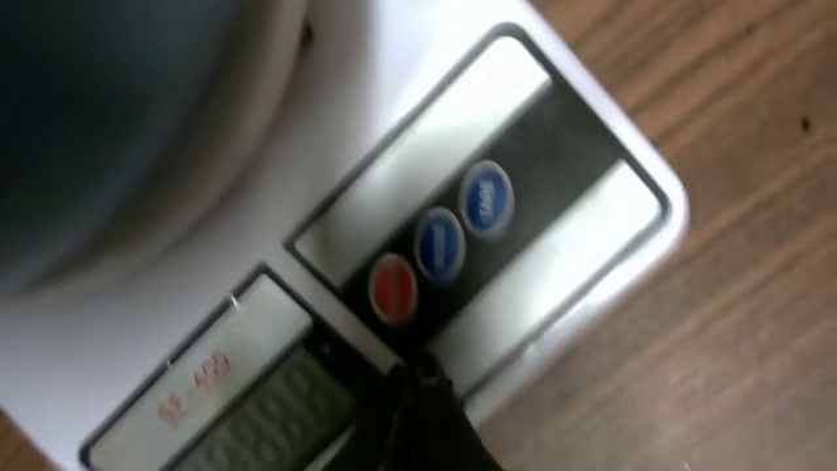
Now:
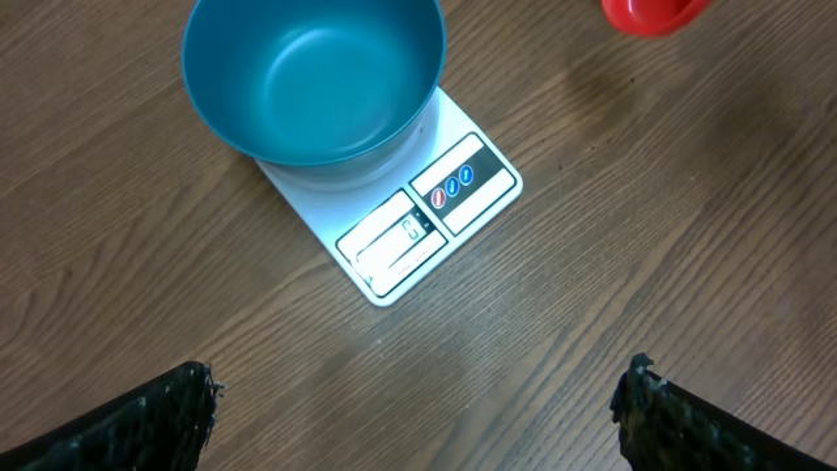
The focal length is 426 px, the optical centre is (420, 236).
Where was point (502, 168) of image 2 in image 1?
[618, 161]
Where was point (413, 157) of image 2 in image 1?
[292, 149]
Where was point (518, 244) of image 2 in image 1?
[652, 385]
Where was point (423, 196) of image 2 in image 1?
[339, 288]
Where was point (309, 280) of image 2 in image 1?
out of view
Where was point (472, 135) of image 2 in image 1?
[508, 38]
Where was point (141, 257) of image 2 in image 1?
out of view
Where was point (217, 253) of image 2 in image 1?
out of view
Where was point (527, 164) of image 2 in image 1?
[691, 120]
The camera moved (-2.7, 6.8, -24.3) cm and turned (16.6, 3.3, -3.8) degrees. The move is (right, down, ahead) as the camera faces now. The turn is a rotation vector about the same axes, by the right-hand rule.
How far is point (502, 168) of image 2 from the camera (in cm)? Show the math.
Same point in image 1: (618, 161)
Lens distortion: small
With the camera's turn undone = (618, 161) rotated by (-16.6, -3.3, 3.8) degrees = (588, 298)
Shift in y = 298 - 168 = 130 px
Pixels from centre = 298 - 236 = 62 px
Depth = (focal length * move down - pixels from centre * move ahead) / shift = (426 * 6.8 - 62 * (-24.3)) / 130 = (2896.8 - (-1506.6)) / 130 = 4403.4 / 130 = 33.9 cm
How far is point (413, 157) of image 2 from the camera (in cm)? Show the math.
Same point in image 1: (292, 149)
Lens distortion: small
With the camera's turn undone = (292, 149) rotated by (-16.6, -3.3, 3.8) degrees = (269, 264)
Shift in x = 269 - 413 = -144 px
Pixels from centre = 269 - 420 = -151 px
Depth = (focal length * move right - pixels from centre * move ahead) / shift = (426 * (-2.7) - (-151) * (-24.3)) / (-144) = (-1150.2 - 3669.3) / (-144) = -4819.5 / (-144) = 33.5 cm
